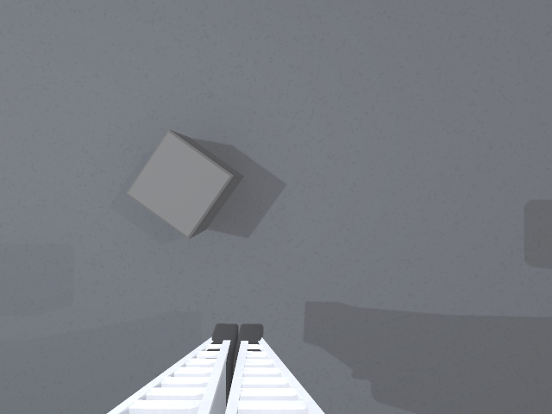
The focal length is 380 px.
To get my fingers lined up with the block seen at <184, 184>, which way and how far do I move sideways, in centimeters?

left 2.2 centimeters

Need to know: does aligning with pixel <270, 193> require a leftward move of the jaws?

no

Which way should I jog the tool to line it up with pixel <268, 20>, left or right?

right

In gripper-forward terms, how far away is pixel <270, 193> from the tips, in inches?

1.9 inches

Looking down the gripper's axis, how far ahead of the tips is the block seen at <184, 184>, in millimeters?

19 millimeters

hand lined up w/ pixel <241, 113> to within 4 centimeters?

no

